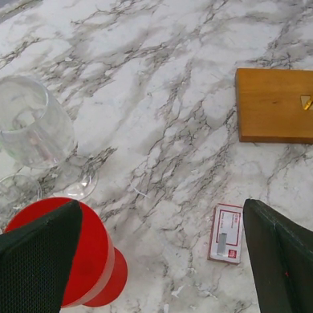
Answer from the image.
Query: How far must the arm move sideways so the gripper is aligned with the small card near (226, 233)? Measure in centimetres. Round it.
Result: 7 centimetres right or so.
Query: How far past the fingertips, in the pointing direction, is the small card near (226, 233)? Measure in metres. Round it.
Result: Close to 0.10 metres.
